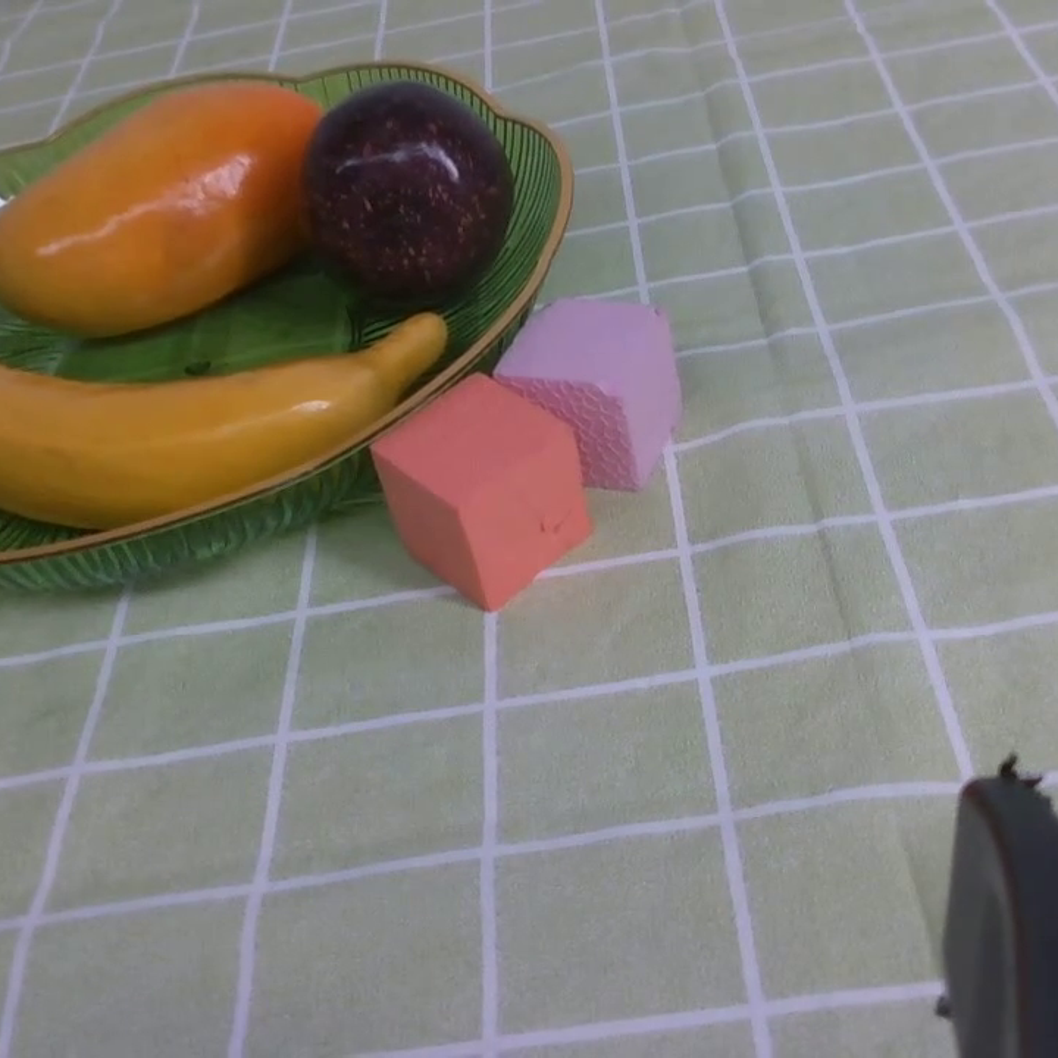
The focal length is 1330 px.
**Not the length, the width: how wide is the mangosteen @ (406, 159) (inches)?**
About 2.3 inches across.

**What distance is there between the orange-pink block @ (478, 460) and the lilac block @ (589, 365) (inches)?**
1.6 inches

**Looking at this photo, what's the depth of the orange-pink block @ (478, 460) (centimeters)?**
That's 30.1 centimeters.

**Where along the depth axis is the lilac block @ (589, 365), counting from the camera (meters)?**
About 0.322 meters.

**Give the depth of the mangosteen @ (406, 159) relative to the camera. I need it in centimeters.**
36.4 centimeters from the camera.

